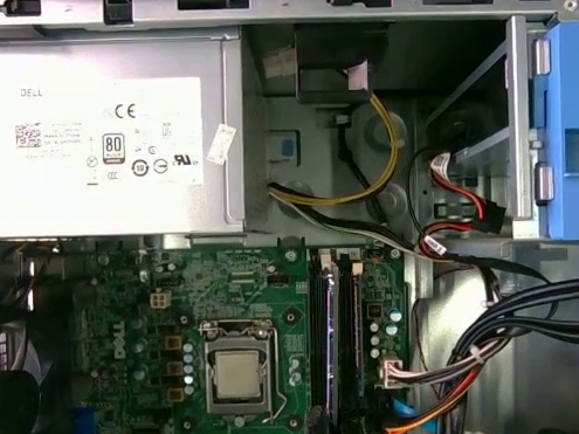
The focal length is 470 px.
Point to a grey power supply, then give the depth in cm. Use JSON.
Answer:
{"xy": [83, 135], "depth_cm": 18.7}

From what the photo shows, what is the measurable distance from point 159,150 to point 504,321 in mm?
205

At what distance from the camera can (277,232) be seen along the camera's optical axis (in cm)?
33.3

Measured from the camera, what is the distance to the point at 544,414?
329mm

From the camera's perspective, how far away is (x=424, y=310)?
331 mm

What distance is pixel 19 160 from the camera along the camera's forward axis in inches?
7.39

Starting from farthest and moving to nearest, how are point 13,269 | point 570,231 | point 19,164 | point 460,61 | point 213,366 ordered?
point 213,366 > point 13,269 > point 460,61 > point 19,164 > point 570,231

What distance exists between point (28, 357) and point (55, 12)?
174 millimetres

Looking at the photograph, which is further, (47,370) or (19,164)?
(47,370)

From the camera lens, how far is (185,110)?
0.186 metres

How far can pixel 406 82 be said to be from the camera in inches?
11.71

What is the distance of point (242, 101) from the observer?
0.188 metres

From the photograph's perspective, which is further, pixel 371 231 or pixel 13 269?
pixel 371 231

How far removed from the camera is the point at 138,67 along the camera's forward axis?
18.7 centimetres

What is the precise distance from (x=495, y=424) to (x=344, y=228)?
186 millimetres

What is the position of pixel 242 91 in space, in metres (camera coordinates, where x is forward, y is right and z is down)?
(0.188, -0.018, -0.050)

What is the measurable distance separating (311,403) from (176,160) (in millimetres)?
206

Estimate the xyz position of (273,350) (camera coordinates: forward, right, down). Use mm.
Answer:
(315, -11, 92)
